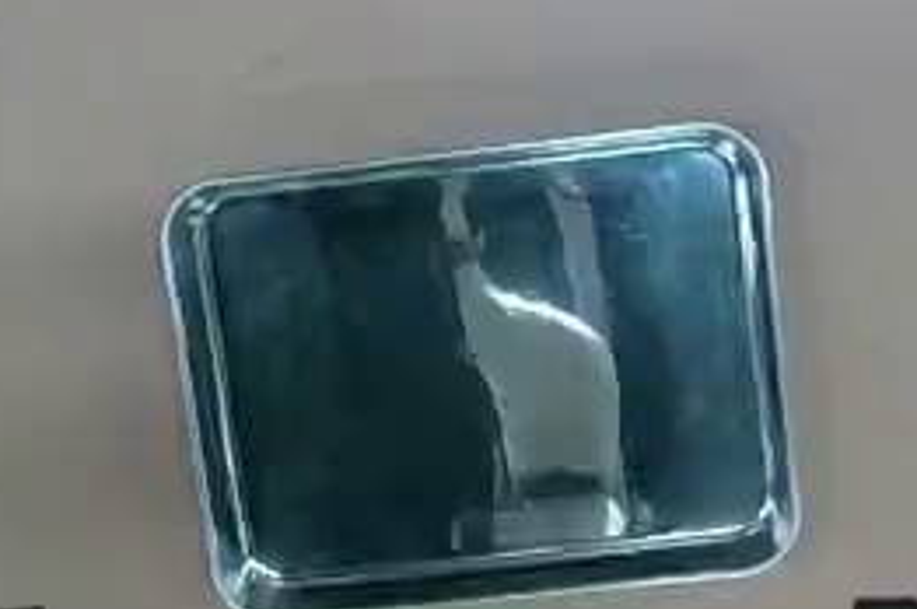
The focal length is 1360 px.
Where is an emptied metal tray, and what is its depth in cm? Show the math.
Pixel: (484, 372)
Edge pixels: (187, 403), (779, 343)
Span in the image = sqrt((779 - 187)^2 + (403 - 343)^2) = 595 px
True span: about 26.6 cm
Depth = focal length * true span / span in the image = 1360 * 26.6 / 595 = 60.8 cm
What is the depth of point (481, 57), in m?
0.60
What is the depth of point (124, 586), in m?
0.63
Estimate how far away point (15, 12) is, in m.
0.60
